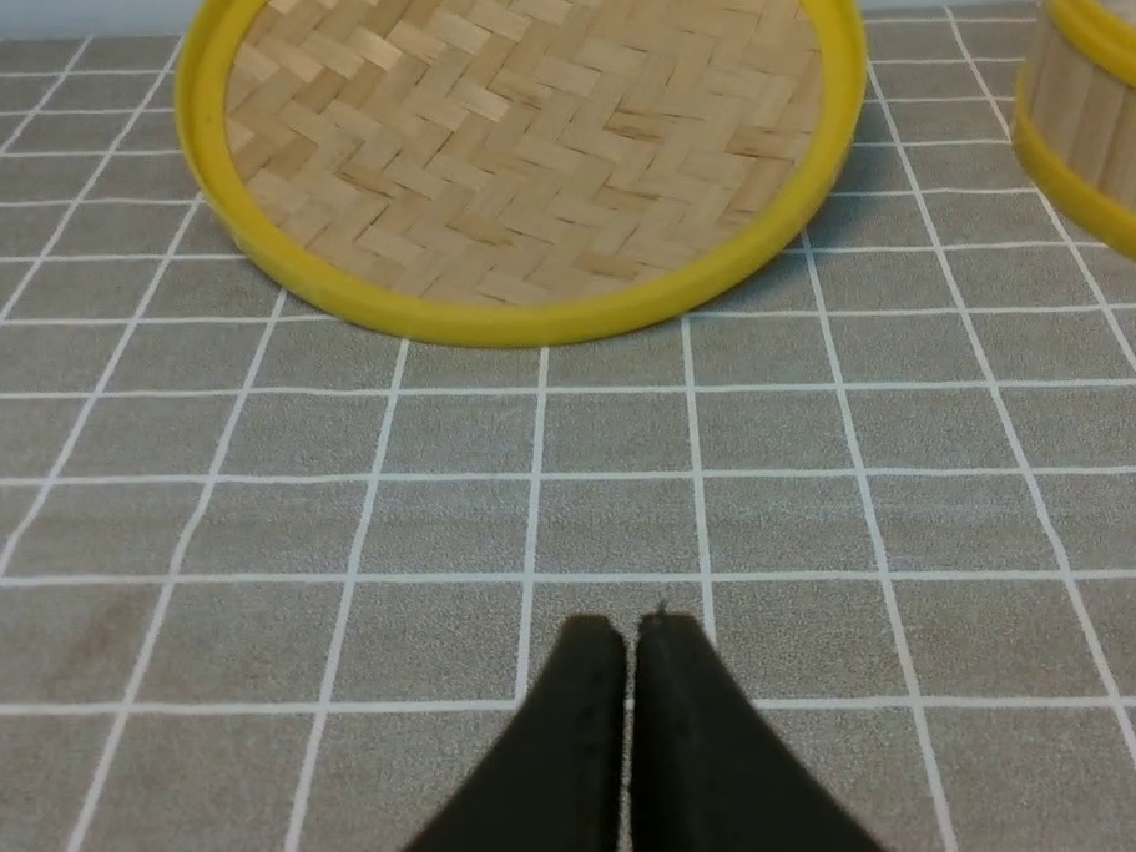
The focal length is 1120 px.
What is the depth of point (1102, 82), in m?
0.397
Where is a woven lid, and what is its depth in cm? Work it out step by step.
Pixel: (519, 130)
Opposite edges: (185, 150), (847, 150)
Span in pixels = 847 - 185 = 662 px
Physical span ≈ 23.6 cm
Depth = focal length * physical span / span in pixels = 1120 * 23.6 / 662 = 39.9 cm
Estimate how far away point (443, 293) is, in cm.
37.9
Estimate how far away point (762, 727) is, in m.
0.091
